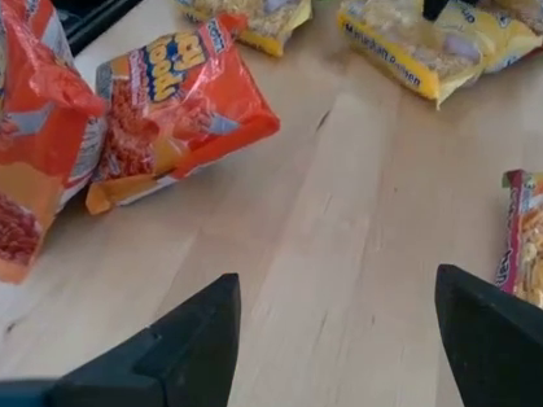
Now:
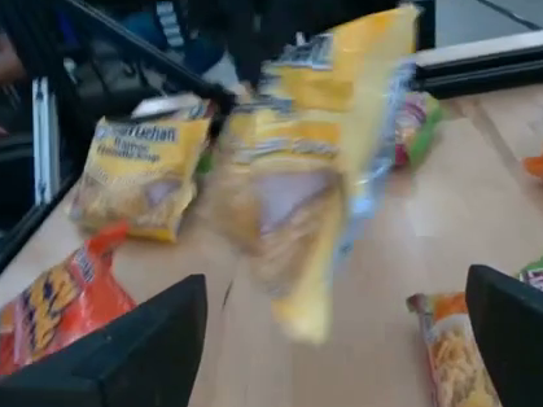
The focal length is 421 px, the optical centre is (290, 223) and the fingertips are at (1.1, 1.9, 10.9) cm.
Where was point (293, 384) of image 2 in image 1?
[376, 210]
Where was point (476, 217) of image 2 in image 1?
out of view
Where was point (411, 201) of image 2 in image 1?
[527, 94]
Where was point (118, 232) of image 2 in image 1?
[241, 21]
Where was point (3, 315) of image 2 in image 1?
[116, 65]
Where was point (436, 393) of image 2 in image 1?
[514, 251]
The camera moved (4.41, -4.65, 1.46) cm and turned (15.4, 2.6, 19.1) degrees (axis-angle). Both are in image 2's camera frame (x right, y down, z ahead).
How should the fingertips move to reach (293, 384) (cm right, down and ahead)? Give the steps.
Same point in image 1: (376, 210)
Lens distortion: small
Corrected for the turn = (376, 210) rotated by (-15.4, -2.6, -19.1) degrees = (368, 298)
Parallax in y = 298 - 384 = -86 px
Pixels from centre = 298 - 223 = 75 px
Depth = (focal length * move down - pixels from centre * move ahead) / parallax = (421 * (-4.65) - 75 * 1.46) / (-86) = (-1957.65 - 109.5) / (-86) = -2067.15 / (-86) = 24.0 cm
Right of the camera = (x - centre x) * depth / focal length = (293 - 290) * 24.0 / 421 = 0.2 cm
Down from the camera = (y - centre y) * depth / focal length = (384 - 223) * 24.0 / 421 = 9.2 cm
Offset = (right, down, depth) - fingertips = (0.2, 9.2, 24.0) - (1.1, 1.9, 10.9) = (-0.9, 7.3, 13.1) cm
Between the fingers? no
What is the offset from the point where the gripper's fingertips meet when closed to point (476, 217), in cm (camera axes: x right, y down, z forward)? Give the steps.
Same point in image 1: out of view, so can't triangulate
Depth ≈ 32.0 cm
Right of the camera = (x - centre x) * depth / focal length = (476 - 290) * 32.0 / 421 = 14.1 cm
Down from the camera = (y - centre y) * depth / focal length = (217 - 223) * 32.0 / 421 = -0.5 cm
Offset = (right, down, depth) - fingertips = (14.1, -0.5, 32.0) - (1.1, 1.9, 10.9) = (13.0, -2.4, 21.1) cm
Between the fingers? no
